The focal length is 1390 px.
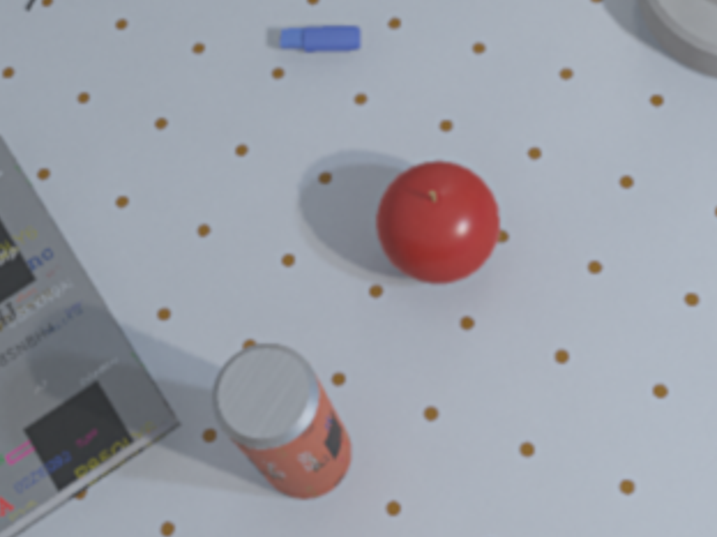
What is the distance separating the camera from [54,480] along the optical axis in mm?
791

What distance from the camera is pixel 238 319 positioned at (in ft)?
2.74

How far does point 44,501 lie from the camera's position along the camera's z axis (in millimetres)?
788

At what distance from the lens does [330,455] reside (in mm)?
736

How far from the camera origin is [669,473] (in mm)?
771

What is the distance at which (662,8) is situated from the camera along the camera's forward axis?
0.83m

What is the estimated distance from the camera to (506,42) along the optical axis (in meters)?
0.88

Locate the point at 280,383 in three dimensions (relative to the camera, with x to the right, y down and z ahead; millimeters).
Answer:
(-38, 56, 676)

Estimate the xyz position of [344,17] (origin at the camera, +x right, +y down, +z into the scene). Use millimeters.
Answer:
(-9, -164, 898)

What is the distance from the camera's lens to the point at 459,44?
0.88 m

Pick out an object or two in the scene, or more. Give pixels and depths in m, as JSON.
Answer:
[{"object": "can", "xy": [282, 420], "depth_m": 0.669}, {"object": "plug", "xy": [321, 38], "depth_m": 0.880}]
